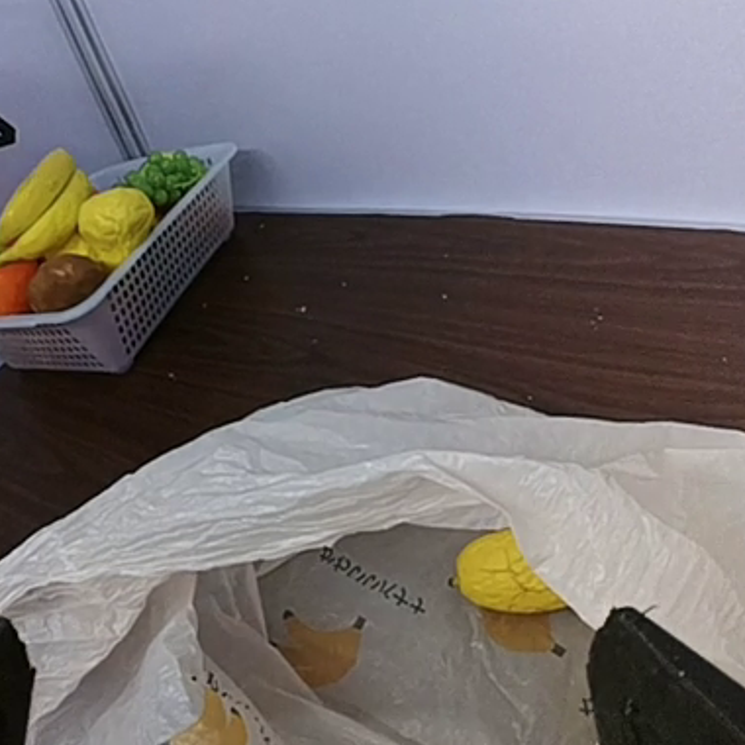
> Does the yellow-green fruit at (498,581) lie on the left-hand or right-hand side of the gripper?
right
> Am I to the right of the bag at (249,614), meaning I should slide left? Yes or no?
yes
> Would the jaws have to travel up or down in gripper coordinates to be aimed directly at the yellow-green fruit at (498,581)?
down
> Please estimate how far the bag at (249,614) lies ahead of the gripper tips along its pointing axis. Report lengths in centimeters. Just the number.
21.1
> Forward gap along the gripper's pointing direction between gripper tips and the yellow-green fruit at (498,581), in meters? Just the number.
0.170
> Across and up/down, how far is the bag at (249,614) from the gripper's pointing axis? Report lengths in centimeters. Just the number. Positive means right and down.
(-3.4, 23.9)
